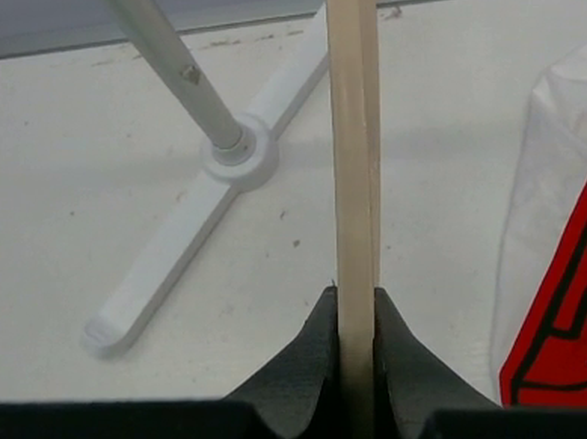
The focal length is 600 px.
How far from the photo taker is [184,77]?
0.361 meters

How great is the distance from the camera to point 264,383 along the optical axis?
0.090 m

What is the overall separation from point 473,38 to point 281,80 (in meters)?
0.164

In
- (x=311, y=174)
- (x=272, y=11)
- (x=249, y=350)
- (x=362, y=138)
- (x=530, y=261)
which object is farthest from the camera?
(x=272, y=11)

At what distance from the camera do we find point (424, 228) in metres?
0.440

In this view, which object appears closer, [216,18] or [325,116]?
[325,116]

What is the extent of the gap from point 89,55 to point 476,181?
14.94 inches

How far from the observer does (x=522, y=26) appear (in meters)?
0.473

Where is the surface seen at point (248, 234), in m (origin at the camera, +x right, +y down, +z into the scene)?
(-0.035, 0.012, 0.477)

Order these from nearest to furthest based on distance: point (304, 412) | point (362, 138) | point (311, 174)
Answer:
point (304, 412)
point (362, 138)
point (311, 174)

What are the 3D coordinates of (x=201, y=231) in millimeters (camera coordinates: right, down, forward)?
(-70, 9, 471)

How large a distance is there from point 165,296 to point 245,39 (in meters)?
0.238

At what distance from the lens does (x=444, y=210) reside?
0.440m

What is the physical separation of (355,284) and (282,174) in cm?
37.1

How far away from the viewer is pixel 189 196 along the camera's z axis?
0.476m

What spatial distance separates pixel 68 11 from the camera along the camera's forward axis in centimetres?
59.2

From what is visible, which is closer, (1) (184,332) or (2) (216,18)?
(1) (184,332)

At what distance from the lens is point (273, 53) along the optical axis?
529 millimetres

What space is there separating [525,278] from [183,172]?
0.945 feet

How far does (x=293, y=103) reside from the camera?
48.8 centimetres

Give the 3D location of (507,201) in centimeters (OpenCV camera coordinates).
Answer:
(16.0, -1.4, 42.9)

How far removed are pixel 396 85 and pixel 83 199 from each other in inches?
11.10

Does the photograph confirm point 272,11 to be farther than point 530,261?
Yes
